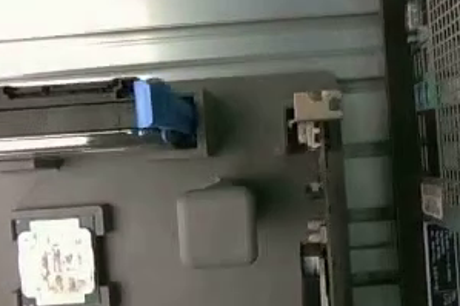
Does the square silver processor chip measure wider than 0.072 metres across?

No.

How far into the scene is the square silver processor chip, counting from the camera? Give it in meters. A rough figure will do.

Depth: 0.35 metres.

